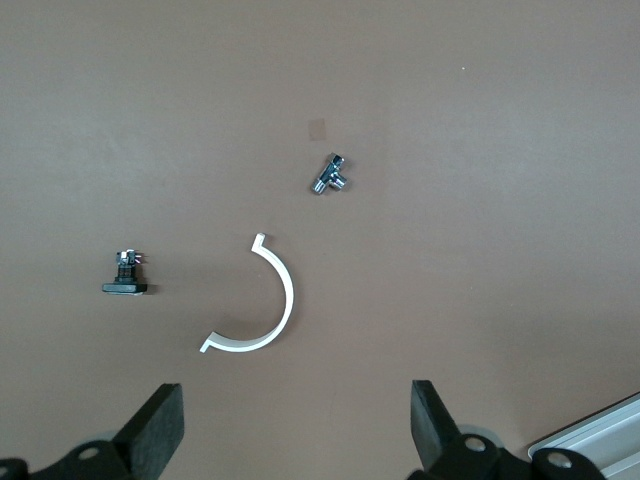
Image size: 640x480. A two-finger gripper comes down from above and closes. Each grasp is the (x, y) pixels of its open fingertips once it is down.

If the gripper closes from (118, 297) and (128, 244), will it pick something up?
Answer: Yes

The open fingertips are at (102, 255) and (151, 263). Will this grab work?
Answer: Yes

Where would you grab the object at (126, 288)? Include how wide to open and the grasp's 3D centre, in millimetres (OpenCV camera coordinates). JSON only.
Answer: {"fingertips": [[103, 278], [153, 287]], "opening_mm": 77, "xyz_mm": [-288, 57, 571]}

